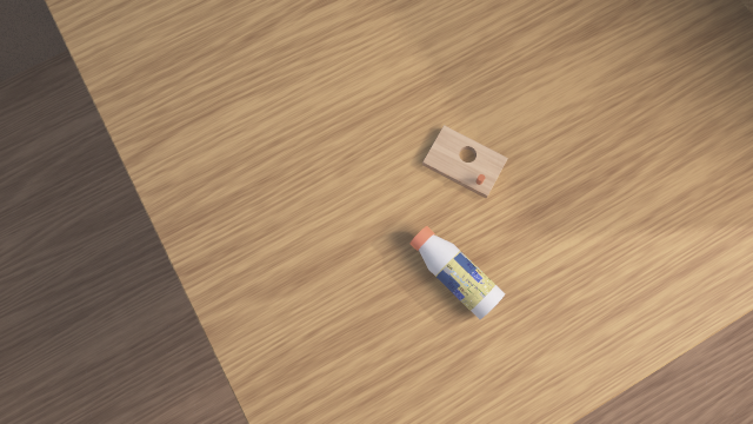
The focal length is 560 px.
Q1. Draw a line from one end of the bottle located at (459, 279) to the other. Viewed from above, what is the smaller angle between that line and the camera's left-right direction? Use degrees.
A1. 45

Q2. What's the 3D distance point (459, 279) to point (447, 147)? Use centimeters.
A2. 17.5

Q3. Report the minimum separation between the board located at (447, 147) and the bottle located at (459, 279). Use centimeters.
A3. 7.4

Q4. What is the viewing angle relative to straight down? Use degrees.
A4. 14

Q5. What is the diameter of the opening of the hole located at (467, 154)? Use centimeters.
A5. 2.2

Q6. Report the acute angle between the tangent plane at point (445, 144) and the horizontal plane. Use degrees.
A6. 0

